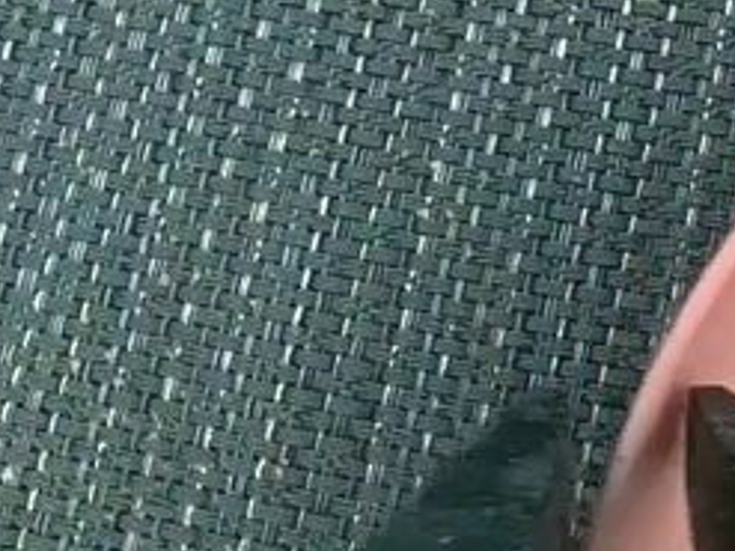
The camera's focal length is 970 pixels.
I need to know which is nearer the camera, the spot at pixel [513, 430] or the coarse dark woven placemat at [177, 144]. Closer: the spot at pixel [513, 430]
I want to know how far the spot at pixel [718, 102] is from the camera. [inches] That's 5.1 inches.
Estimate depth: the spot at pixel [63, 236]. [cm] Looks like 14.1 centimetres.
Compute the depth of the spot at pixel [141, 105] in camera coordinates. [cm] Estimated at 14.2 centimetres.
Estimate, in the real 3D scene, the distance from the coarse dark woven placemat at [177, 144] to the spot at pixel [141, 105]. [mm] I get 8 millimetres.
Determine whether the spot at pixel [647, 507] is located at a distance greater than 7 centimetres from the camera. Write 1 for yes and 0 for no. 1
